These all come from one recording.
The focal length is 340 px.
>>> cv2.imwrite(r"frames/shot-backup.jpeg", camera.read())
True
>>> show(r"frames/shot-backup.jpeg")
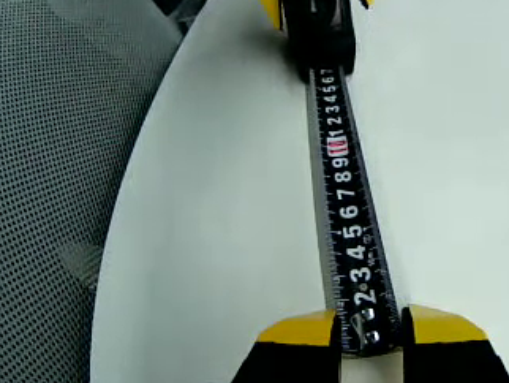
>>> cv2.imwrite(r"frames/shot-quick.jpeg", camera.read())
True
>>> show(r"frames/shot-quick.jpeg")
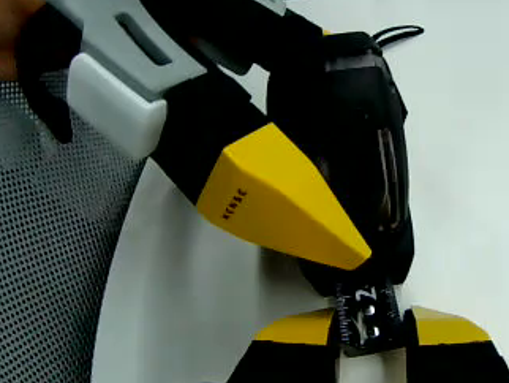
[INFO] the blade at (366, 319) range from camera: 108 millimeters
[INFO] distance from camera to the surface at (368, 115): 95 millimeters
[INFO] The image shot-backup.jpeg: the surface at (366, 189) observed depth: 148 millimeters
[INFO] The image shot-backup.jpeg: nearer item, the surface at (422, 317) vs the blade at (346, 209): the surface at (422, 317)
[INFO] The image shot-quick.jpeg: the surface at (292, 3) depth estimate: 403 millimeters
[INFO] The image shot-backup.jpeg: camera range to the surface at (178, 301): 161 millimeters
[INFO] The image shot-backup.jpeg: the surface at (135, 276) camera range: 177 millimeters
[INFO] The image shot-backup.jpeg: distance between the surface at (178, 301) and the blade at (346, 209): 95 millimeters
